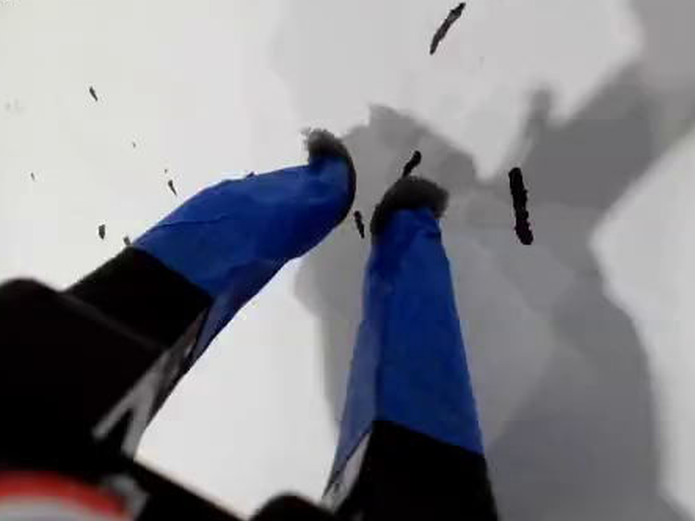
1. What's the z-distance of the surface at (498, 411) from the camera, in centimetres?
Roughly 15.7 cm.
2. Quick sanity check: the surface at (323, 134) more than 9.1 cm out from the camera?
Yes.
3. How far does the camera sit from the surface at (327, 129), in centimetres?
Roughly 15.8 cm.
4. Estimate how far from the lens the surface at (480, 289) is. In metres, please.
Roughly 0.151 m.
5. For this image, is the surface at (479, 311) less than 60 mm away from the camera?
No.
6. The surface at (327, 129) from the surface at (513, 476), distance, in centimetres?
Roughly 8.2 cm.
